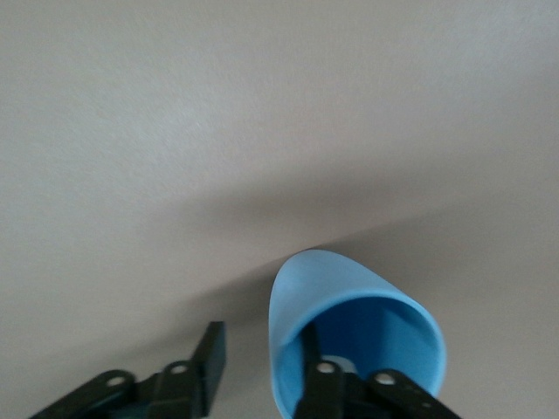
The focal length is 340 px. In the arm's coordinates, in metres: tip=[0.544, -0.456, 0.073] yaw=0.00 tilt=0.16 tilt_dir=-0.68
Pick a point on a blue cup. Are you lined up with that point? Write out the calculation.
Blue cup: pixel (371, 327)
Going straight down, the gripper lands at: (260, 341)
Error right in the image ≈ 0.068 m
Error up in the image ≈ -0.015 m (measured in the arm's xy plane; from this camera angle, the point appears above the landing spot)
Image right, in the arm's axes = (cos(yaw), sin(yaw)) = (cos(0.00), sin(0.00)) = (1.000, 0.000)
Image up, in the arm's axes = (-sin(yaw), cos(yaw)) = (0.000, 1.000)
Move = error right × image right + error up × image up = 0.068 × (1.000, 0.000) + (-0.015) × (0.000, 1.000) = (0.068, -0.015) m
Goal = tip + move = (0.544, -0.456) + (0.068, -0.015) = (0.612, -0.471) m
Distance to move = √(0.068² + (-0.015)²) = 0.070 m
Lined up (within 0.02 m)? 0.070 ≥ 0.02, so no
